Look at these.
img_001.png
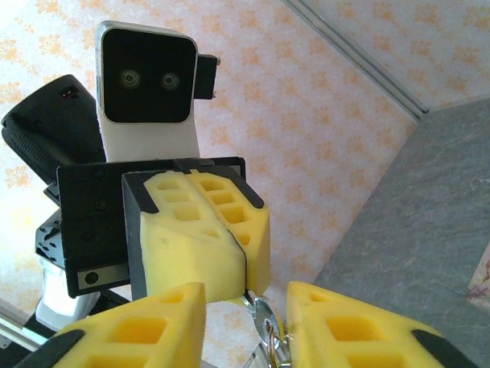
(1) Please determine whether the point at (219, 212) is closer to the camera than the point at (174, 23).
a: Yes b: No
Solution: a
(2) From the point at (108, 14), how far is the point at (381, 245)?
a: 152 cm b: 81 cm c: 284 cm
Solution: b
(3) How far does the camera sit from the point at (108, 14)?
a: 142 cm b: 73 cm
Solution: b
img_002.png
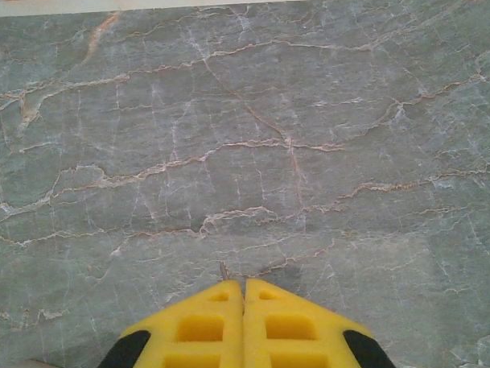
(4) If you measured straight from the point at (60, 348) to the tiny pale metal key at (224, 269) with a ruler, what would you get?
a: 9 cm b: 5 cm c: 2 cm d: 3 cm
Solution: a
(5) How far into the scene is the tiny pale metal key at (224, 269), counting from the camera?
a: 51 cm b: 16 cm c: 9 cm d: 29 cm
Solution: b
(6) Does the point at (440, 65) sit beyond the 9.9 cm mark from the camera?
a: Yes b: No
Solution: a
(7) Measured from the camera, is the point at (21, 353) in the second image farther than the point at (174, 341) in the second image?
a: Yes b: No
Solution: a
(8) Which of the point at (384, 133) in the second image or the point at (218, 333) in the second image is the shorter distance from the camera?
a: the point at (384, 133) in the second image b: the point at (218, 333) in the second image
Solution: b
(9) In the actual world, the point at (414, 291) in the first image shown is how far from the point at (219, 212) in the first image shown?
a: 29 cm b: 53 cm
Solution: b
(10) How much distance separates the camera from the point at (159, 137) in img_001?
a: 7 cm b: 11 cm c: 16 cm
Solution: c
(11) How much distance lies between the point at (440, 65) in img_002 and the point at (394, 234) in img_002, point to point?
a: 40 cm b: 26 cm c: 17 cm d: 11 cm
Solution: d
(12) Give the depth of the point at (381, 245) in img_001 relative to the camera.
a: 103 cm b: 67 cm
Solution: b
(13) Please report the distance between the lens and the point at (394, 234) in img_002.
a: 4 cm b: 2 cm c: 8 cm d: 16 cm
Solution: d
